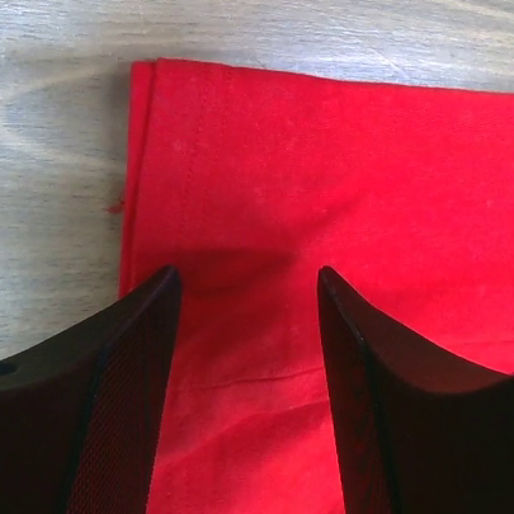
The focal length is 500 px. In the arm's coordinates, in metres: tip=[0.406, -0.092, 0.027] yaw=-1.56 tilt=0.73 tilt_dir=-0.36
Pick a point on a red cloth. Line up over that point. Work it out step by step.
Red cloth: pixel (498, 221)
Going straight down, the gripper lands at: (237, 270)
Error right in the image ~ 0.096 m
Error up in the image ~ 0.009 m
Image right, in the arm's axes = (cos(yaw), sin(yaw)) = (cos(-1.56), sin(-1.56)) = (0.011, -1.000)
Image up, in the arm's axes = (-sin(yaw), cos(yaw)) = (1.000, 0.011)
Move = error right * image right + error up * image up = 0.096 * (0.011, -1.000) + 0.009 * (1.000, 0.011) = (0.010, -0.096) m
New position = tip + move = (0.406, -0.092) + (0.010, -0.096) = (0.416, -0.188) m
Length of the move = sqrt(0.010**2 + (-0.096)**2) = 0.097 m
Lined up to begin with (within 0.02 m)? 0.097 >= 0.02, so no
